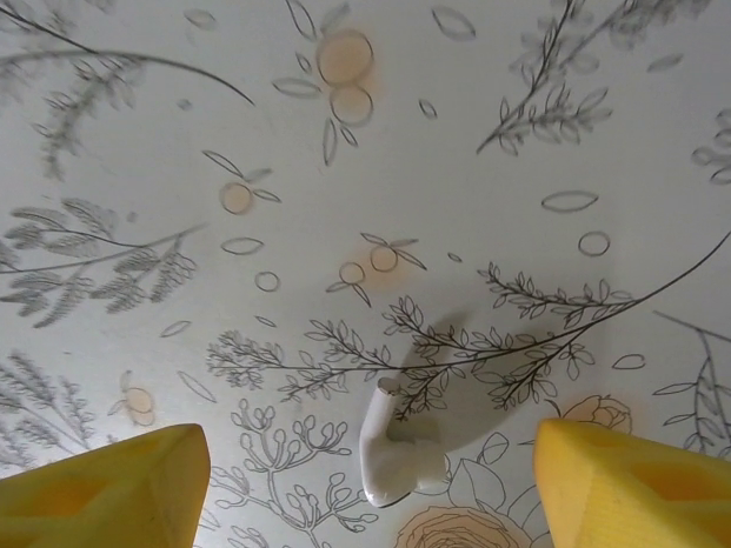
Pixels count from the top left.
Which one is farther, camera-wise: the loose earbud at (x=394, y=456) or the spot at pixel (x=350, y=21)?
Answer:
The loose earbud at (x=394, y=456)
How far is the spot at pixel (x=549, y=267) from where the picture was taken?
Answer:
105 mm
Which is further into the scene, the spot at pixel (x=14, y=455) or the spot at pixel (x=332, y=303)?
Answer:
The spot at pixel (x=14, y=455)
